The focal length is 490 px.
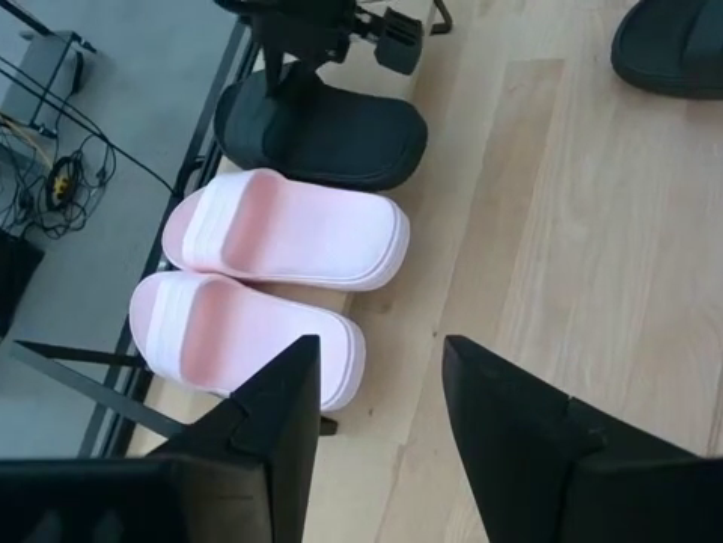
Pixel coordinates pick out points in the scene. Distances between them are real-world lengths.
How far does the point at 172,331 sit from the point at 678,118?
425 mm

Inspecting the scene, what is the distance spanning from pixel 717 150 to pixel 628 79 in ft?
0.269

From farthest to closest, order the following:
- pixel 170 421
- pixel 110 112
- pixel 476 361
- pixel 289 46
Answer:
pixel 110 112, pixel 289 46, pixel 170 421, pixel 476 361

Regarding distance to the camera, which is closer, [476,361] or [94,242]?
[476,361]

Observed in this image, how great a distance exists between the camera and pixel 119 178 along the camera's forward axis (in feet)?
6.840

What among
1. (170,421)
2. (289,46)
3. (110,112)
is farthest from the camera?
(110,112)

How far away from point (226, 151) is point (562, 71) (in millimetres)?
301

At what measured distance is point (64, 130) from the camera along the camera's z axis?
2399 mm

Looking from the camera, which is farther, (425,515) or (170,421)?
(425,515)

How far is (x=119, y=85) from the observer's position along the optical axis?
228.0 centimetres

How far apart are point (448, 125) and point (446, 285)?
0.152 metres

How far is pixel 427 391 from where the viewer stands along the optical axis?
39.3 cm

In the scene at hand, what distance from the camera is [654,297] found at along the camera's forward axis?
0.343 metres

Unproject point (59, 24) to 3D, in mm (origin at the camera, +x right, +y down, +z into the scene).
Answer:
(-1731, -1412, 2705)

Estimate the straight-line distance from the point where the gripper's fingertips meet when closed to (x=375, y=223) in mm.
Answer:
267

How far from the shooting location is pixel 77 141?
91.06 inches

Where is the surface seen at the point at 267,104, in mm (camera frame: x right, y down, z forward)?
(-81, -143, 415)

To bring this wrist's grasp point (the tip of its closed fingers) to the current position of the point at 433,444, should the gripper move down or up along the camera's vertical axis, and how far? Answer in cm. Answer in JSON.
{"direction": "down", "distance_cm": 11.4}

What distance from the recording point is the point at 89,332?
1900mm

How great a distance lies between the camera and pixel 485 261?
0.403 m

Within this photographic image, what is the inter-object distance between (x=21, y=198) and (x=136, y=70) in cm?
85.0

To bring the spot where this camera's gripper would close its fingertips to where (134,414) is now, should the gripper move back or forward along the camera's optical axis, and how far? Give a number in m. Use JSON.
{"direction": "forward", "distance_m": 0.169}

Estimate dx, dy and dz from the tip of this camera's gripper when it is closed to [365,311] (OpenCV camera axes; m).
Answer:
(-0.003, 0.016, 0.328)

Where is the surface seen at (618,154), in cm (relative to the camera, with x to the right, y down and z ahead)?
(19.6, -8.9, 38.0)

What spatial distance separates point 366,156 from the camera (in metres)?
0.393

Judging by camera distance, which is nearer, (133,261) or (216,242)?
(216,242)

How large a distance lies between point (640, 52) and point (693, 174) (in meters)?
0.101
